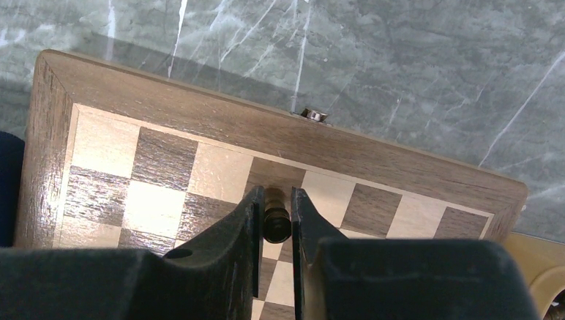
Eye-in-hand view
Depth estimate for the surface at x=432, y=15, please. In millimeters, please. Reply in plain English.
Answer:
The distance from the camera to the surface at x=432, y=15 is 186 mm.
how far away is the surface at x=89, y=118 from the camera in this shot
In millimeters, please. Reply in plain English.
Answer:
The depth of the surface at x=89, y=118 is 165 mm.
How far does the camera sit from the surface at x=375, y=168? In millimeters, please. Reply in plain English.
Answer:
The surface at x=375, y=168 appears at a camera distance of 184 mm.
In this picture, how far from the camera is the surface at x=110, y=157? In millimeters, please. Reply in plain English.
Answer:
The camera is separated from the surface at x=110, y=157 by 171 mm.
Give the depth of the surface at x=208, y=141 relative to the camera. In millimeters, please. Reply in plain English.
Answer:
The scene depth at the surface at x=208, y=141 is 173 mm.
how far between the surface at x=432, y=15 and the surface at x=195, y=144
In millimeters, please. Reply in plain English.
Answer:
The straight-line distance between the surface at x=432, y=15 and the surface at x=195, y=144 is 159 mm.
